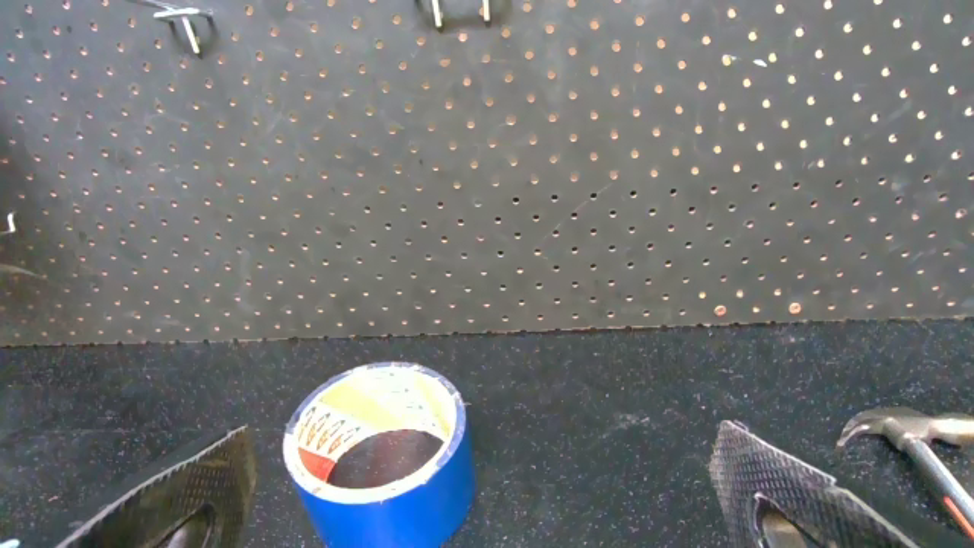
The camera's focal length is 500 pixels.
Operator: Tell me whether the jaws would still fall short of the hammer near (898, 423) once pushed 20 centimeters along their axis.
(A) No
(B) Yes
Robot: A
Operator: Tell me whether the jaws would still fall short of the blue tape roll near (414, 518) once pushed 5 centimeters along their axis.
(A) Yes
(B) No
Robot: A
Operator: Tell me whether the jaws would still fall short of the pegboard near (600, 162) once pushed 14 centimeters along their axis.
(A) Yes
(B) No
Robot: A
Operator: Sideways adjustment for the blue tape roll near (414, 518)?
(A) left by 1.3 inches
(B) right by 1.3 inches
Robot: A
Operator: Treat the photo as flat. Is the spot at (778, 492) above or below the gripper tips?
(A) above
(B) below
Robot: B
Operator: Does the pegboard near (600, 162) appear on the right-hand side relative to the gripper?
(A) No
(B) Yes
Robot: B
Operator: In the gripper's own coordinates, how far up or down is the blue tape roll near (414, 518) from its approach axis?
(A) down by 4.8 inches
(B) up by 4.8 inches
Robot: A
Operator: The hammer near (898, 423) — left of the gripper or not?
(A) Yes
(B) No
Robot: B
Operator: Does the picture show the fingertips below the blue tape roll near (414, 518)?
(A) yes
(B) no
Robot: B
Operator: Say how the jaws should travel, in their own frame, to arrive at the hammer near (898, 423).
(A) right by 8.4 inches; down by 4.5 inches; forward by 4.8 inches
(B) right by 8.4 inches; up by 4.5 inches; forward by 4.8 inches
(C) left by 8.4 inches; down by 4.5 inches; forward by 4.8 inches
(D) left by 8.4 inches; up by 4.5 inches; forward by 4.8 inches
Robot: A
